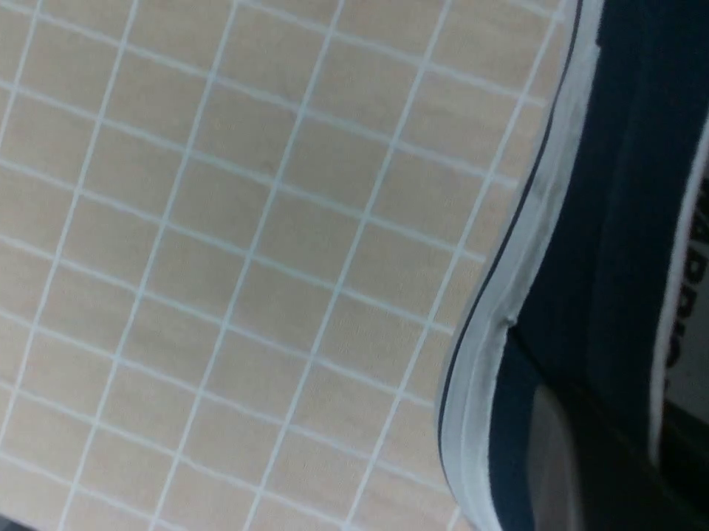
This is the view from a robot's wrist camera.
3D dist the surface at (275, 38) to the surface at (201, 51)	37 millimeters.
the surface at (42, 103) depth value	337 millimeters.
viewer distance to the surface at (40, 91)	338 millimeters.
